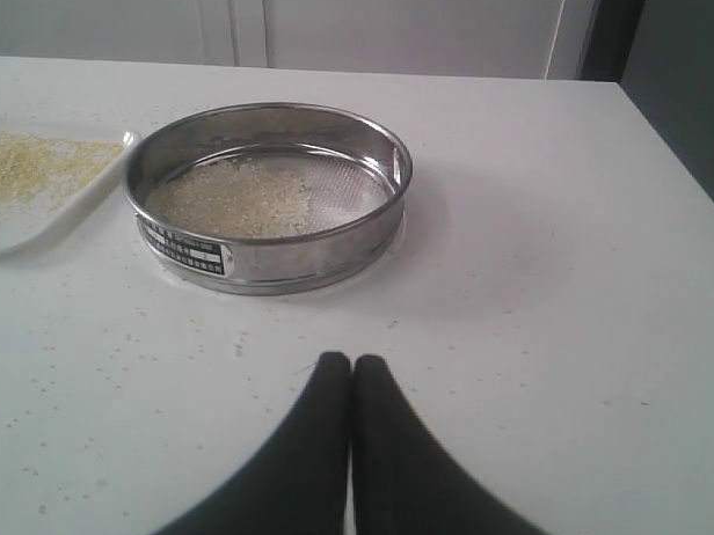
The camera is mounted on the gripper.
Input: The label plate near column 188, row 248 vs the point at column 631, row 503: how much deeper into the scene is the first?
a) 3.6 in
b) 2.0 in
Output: a
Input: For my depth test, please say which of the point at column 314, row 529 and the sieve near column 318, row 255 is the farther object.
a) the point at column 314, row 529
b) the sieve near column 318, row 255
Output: b
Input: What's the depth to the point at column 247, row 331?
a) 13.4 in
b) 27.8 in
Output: a
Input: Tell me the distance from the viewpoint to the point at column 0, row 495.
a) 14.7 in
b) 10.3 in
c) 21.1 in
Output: b
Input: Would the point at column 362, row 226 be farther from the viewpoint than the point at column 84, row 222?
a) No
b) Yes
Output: a
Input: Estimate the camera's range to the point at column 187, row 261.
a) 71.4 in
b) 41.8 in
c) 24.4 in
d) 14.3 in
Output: d
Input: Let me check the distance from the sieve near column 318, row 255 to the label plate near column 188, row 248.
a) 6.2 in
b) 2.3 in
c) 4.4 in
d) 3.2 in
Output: d
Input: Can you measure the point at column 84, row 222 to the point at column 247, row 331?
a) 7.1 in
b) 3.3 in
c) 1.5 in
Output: a
